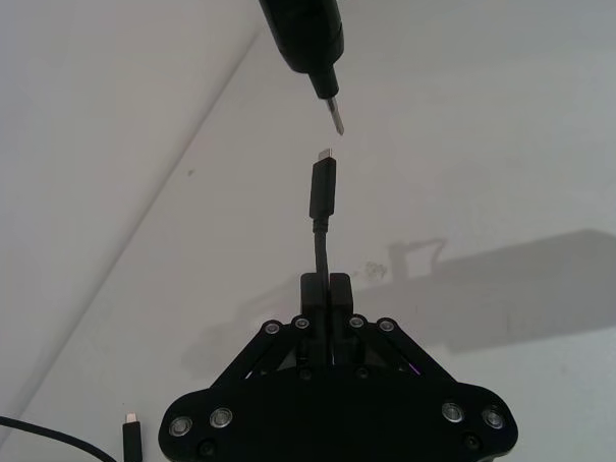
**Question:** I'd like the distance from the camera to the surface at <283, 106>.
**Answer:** 20.0 in.

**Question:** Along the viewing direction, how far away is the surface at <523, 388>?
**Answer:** 9.0 in.

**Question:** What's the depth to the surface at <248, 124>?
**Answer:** 20.5 in.

